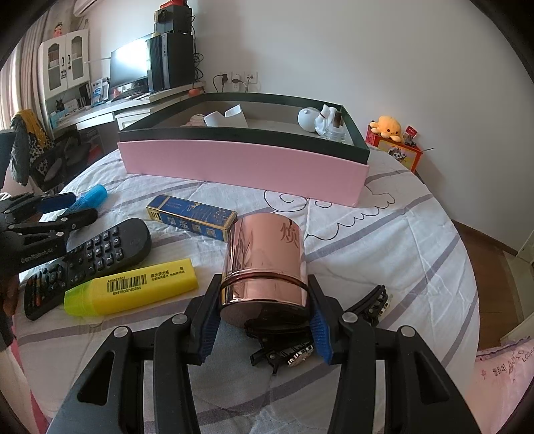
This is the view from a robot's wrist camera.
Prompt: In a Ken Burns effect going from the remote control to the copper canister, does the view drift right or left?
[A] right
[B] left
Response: A

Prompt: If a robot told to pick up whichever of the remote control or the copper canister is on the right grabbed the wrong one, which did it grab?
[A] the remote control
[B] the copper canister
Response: A

